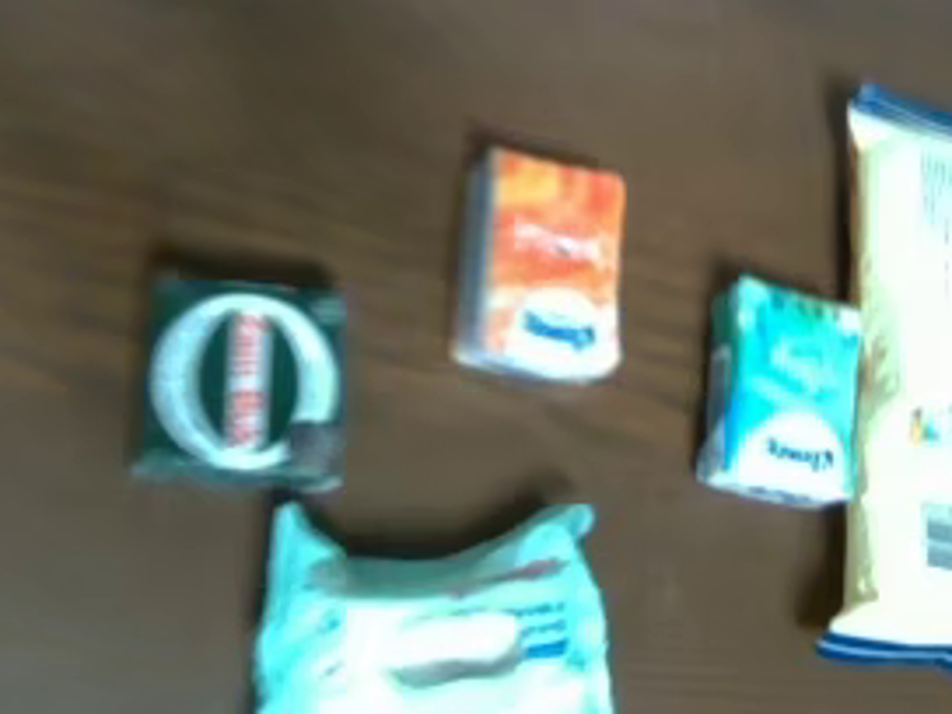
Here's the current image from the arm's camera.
Q: Teleop here, how wide is the red-orange packet at (x=537, y=260) so I can set the jaws? Report lengths in mm. A rough figure will do. Digits only.
A: 55
Q: I'd like to know the width of the green packet at (x=243, y=365). Report lengths in mm. A rough figure will do. Digits only.
A: 61
Q: How far back from the lens is the red-orange packet at (x=537, y=260)? Report lengths in mm. A rough figure will do. Digits only.
A: 385
